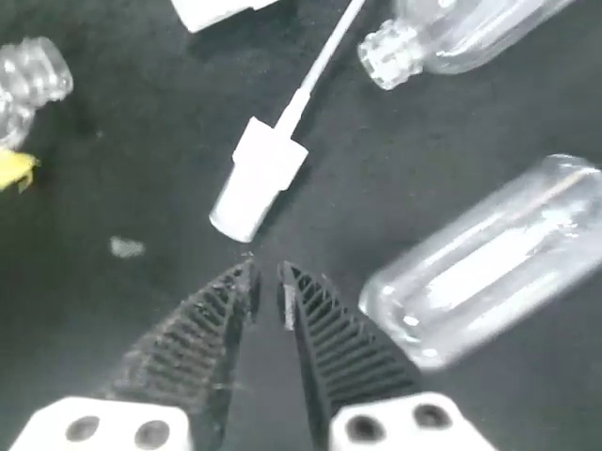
the surface at (150, 381) distance from lens = 9 centimetres
camera range to the surface at (592, 238) = 15 centimetres
line length the surface at (181, 278) to the surface at (84, 212) = 4 centimetres
